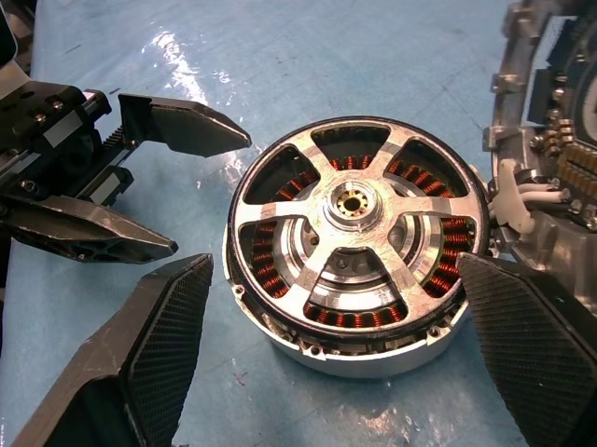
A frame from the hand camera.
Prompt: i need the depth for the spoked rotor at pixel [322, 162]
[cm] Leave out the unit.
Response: 13.0

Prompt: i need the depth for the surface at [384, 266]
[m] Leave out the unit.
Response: 0.111

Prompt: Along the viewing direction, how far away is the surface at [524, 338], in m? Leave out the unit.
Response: 0.073

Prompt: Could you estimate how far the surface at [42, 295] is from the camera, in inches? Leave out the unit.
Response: 7.8

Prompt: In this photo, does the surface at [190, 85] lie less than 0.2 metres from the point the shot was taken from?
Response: No

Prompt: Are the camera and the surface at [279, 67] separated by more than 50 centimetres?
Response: No

